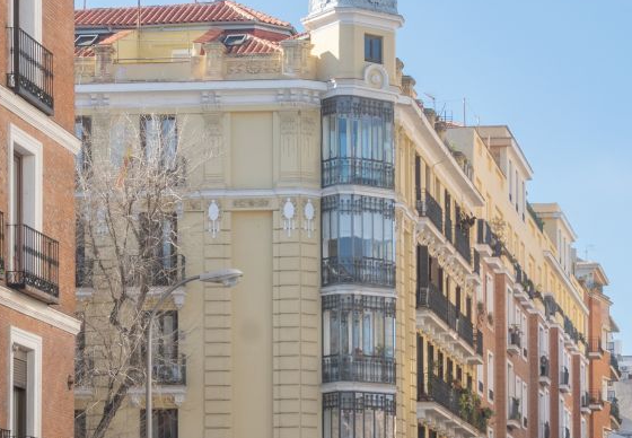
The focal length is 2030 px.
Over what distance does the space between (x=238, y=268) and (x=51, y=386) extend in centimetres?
2577

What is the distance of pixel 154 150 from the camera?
5397 cm

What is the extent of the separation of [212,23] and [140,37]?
349 centimetres

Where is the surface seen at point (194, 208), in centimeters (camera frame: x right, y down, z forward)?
(-360, -31, 6111)

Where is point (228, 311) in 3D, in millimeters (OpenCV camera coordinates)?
(-2586, 2732, 60602)

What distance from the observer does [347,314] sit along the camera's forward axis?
2381 inches

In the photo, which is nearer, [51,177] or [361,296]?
[51,177]

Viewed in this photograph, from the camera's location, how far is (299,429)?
60081 millimetres

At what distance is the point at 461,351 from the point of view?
73626mm

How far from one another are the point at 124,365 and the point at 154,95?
13116 mm

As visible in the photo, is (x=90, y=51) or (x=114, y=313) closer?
(x=114, y=313)

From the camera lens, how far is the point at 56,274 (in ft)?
117

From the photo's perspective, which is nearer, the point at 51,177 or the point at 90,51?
the point at 51,177

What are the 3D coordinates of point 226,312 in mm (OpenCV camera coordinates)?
(-2653, 2766, 60606)

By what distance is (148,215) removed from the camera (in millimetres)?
52562

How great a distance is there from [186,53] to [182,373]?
987 cm

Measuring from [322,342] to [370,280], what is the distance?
235 cm

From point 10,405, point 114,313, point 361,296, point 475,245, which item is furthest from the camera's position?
point 475,245

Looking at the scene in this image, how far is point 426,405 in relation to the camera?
6581 centimetres

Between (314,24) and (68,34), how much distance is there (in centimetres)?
2638

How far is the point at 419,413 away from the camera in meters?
65.8

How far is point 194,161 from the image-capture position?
2330 inches

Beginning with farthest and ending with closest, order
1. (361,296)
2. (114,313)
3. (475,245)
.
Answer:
(475,245) → (361,296) → (114,313)
